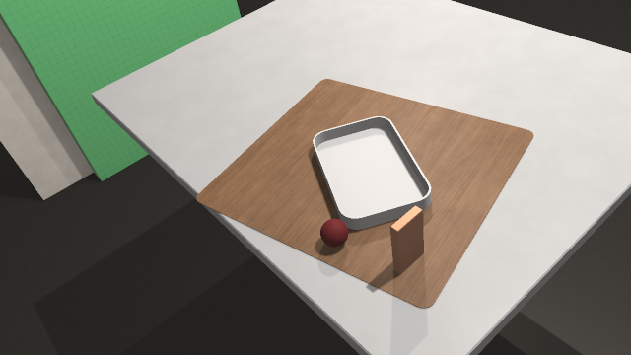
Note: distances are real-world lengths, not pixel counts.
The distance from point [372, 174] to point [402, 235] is 20.7 cm.
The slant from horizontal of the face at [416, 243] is 90°.
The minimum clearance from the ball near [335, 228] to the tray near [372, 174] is 1.0 cm.
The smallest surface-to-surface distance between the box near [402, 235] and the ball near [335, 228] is 7.6 cm.
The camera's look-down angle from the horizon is 43°.
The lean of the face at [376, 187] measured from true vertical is 90°.
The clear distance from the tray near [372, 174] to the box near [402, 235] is 6.1 cm.
